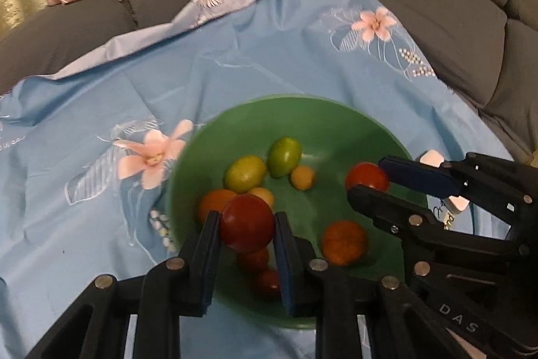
(1) Tell me if the red tomato seen at (248, 221) would slide into a 1.1 centimetres opening without touching the sides.
Solution: no
(2) camera to the green bowl distance pls
Solution: 24.2 centimetres from the camera.
(3) Tell me the distance between the red tomato seen at (248, 221) and the round tomato seen at (265, 285).
Solution: Approximately 9.9 centimetres.
